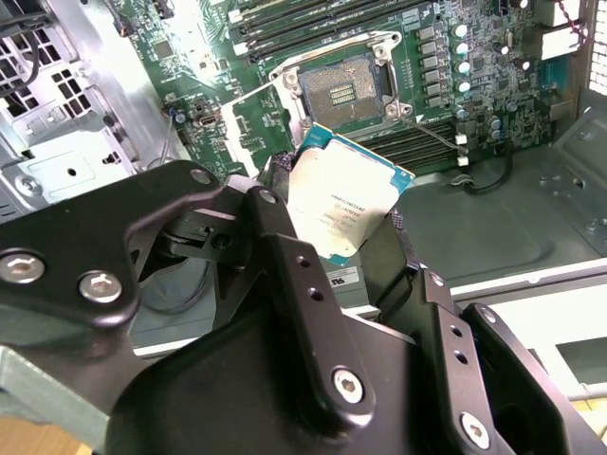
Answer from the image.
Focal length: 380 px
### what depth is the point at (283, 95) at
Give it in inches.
11.6 in from the camera.

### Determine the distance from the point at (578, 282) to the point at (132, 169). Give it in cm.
It's about 28.8 cm.

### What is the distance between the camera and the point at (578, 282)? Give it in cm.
20.7 cm.

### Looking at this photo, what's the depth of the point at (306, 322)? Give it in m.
Approximately 0.070 m.

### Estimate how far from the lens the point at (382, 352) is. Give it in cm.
Looks like 8.1 cm.

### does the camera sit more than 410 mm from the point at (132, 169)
no

